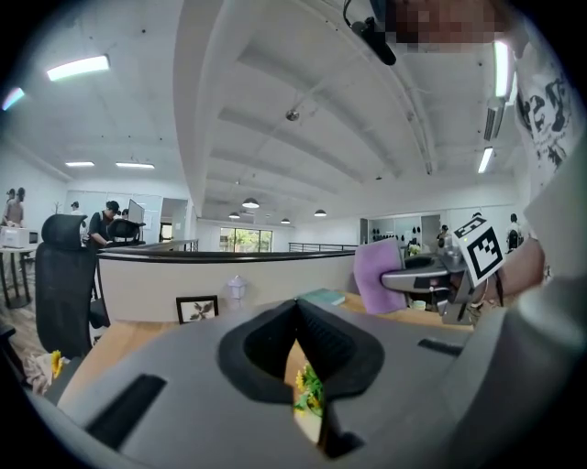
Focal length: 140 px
What distance is pixel 385,161 from the camera at?

3.44m.

What distance is pixel 251,147 from the camera at?

3.25m.

What distance is pixel 231,128 from the camera at?

2.55m.

What distance is pixel 193,278 from the camera at?

0.43m.

What distance is pixel 306,125 from the camera at?

2.65m.

What distance is pixel 229,322 from the camera at?

0.07m.

Work out how far pixel 189,162 is from the camera's viewpoint.

1.63m.

